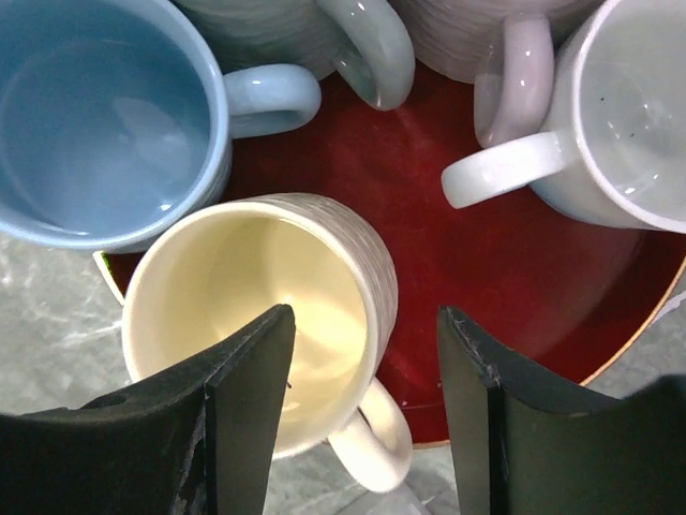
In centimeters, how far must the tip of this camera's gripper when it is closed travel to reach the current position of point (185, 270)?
7.7

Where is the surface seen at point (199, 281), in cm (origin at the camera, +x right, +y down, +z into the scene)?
(-5.9, 1.0, 19.9)

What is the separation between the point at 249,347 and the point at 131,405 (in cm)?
3.4

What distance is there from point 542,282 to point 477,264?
35mm

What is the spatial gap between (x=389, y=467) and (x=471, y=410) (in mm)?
104

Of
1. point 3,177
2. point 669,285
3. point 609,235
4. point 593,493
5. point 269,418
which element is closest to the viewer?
point 593,493

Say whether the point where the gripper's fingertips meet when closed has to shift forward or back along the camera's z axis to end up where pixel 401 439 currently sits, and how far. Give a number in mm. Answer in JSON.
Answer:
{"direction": "forward", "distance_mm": 40}

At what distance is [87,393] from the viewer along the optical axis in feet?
0.890

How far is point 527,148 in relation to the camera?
15.1 centimetres

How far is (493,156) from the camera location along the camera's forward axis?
0.152 m

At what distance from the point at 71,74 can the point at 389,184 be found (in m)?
0.149

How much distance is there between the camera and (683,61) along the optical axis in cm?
16.9

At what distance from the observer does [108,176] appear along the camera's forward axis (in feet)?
0.759

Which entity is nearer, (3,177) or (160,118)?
(3,177)

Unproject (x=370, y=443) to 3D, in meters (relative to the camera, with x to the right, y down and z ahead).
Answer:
(0.011, 0.070, 0.174)

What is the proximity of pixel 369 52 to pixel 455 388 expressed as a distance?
11.7 centimetres

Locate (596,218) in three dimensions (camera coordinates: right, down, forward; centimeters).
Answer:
(9.9, -1.5, 17.3)

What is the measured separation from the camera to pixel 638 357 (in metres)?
0.232

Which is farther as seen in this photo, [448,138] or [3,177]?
[448,138]

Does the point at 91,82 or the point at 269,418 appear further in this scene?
the point at 91,82

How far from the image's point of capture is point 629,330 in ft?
0.680

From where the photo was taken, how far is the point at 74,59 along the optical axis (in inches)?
8.08

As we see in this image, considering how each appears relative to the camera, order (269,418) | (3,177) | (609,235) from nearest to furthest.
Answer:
(269,418), (3,177), (609,235)

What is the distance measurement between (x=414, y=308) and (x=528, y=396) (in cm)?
16.9

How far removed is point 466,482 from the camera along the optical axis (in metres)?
0.093

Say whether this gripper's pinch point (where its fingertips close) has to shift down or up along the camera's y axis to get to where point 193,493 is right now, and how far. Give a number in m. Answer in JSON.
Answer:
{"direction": "down", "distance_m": 0.018}

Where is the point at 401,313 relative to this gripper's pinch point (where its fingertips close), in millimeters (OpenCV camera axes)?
(24, 11, 92)
